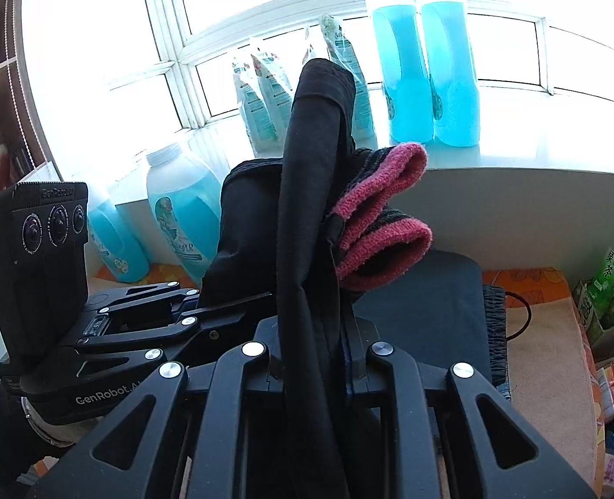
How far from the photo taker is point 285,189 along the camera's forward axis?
0.09 metres

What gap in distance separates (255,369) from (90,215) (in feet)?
2.08

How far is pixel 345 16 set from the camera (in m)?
0.67

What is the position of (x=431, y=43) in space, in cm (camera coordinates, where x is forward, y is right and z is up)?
(24.5, 16.0, 26.2)

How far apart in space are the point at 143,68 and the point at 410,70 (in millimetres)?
1006

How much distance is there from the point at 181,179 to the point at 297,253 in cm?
31.9

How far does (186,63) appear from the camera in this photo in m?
0.88

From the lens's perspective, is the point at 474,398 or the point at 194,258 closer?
the point at 474,398

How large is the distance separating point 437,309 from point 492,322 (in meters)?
0.06

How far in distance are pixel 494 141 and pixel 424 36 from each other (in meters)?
0.18

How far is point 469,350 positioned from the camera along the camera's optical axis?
7.49 inches

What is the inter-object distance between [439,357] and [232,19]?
3.858 feet

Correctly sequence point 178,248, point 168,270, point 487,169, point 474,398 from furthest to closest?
point 168,270 > point 178,248 > point 487,169 > point 474,398

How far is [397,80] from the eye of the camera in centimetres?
28.5

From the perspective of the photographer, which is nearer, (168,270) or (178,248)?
(178,248)

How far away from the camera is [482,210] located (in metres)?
0.29

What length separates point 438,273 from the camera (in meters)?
0.28

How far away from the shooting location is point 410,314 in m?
0.25

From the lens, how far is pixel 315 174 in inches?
3.48

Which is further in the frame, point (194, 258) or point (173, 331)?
point (194, 258)

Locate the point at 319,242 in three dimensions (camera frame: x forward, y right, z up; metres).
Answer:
(0.089, 0.004, 0.002)

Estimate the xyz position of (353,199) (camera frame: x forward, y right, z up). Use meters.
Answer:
(0.093, 0.016, 0.017)

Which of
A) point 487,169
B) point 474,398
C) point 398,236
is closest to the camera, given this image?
point 474,398
